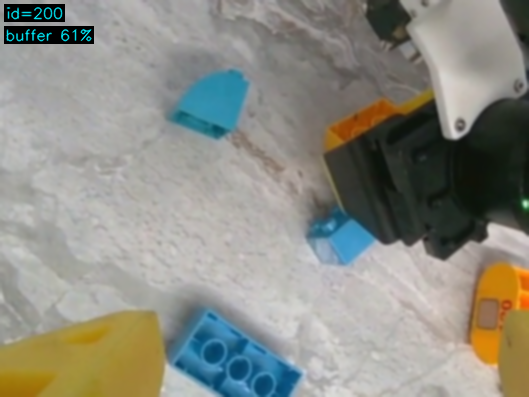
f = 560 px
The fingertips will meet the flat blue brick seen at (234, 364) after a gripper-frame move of 4.8 centimetres left, 15.8 centimetres down and 13.5 centimetres forward.
